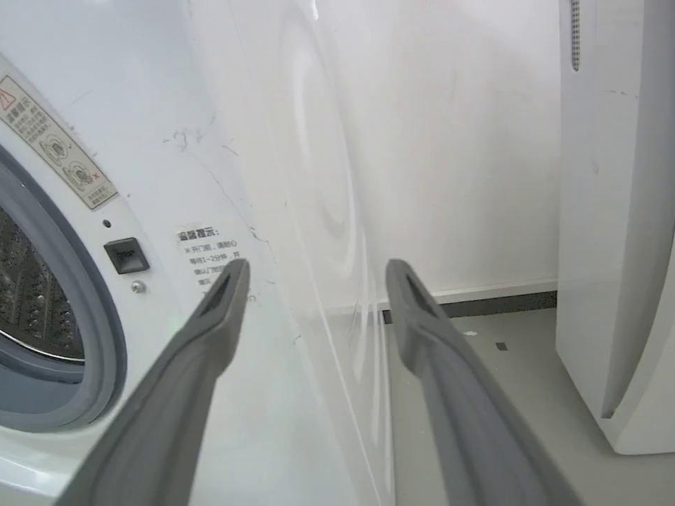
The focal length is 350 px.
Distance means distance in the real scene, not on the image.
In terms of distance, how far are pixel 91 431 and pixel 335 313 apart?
0.855ft

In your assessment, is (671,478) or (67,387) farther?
(671,478)

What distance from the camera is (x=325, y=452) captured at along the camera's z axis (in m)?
0.243

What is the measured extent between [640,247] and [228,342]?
443mm

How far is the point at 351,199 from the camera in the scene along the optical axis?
54.7 cm

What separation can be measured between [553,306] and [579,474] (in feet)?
1.140

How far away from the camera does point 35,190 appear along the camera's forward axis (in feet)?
0.635

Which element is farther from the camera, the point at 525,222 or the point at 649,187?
the point at 525,222

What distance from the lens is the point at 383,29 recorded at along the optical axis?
1.792ft

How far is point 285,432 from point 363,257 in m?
0.366

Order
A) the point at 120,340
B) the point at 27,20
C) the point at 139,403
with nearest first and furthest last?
the point at 139,403, the point at 27,20, the point at 120,340

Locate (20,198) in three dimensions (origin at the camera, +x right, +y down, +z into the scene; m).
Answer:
(-0.191, -0.033, 0.189)

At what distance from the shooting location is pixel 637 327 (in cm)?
41.6

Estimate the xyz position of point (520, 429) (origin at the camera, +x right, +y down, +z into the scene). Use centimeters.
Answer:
(3.3, 3.2, 6.4)

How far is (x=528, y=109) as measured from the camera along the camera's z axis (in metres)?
0.581

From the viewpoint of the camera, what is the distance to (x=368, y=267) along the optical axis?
0.615 meters

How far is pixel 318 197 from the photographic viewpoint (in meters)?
0.306
